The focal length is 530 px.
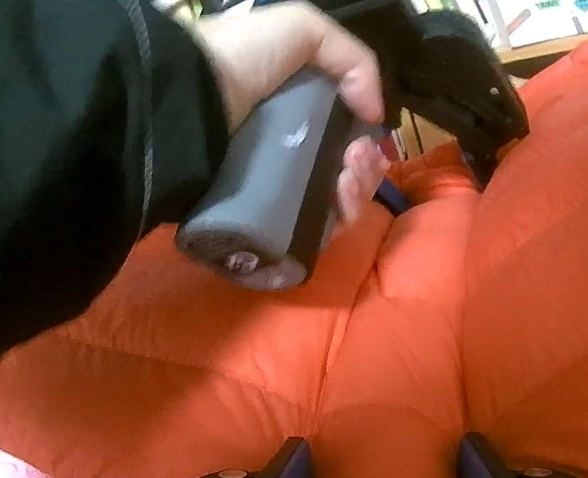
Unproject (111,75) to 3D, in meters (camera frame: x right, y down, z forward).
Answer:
(-0.036, -0.032, 0.097)

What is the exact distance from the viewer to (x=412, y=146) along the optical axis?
449 millimetres

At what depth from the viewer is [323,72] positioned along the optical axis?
0.178 meters

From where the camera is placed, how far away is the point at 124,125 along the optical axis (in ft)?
0.333

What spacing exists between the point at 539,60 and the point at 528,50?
0.013m

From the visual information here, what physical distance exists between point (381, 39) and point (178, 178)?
0.399 feet

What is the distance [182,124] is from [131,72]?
0.069 feet

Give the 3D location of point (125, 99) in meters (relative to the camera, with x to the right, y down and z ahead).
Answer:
(-0.034, -0.028, 0.100)

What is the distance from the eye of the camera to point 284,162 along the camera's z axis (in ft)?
0.487

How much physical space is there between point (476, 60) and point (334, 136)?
0.086 metres

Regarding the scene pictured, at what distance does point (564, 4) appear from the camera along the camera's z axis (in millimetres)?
365

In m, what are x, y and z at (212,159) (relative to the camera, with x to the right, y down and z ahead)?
(-0.021, -0.021, 0.135)

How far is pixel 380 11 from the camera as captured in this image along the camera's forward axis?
0.188 metres

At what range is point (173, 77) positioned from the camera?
0.114 meters

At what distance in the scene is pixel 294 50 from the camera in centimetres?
16.3

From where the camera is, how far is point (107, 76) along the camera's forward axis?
0.096 m
